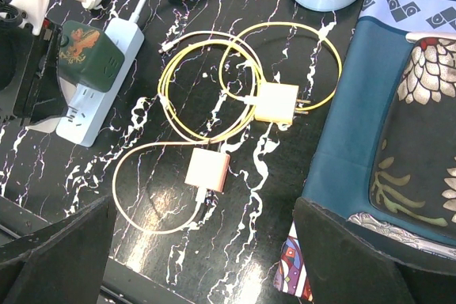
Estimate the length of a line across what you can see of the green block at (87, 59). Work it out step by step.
Real size ≈ 6.4 cm
Opposite edges: (79, 83), (98, 28)
Size in pixels = √((98 − 79)² + (83 − 28)²) = 58 px
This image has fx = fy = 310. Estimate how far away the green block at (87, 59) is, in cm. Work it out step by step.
Depth = focal length × real size ÷ size in pixels = 310 × 6.4 ÷ 58 = 34.2 cm
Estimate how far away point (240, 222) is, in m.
0.35
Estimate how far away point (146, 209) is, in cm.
38.1
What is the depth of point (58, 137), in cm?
42.7
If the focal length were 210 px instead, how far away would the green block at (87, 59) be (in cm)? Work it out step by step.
Depth = focal length × real size ÷ size in pixels = 210 × 6.4 ÷ 58 = 23.2 cm
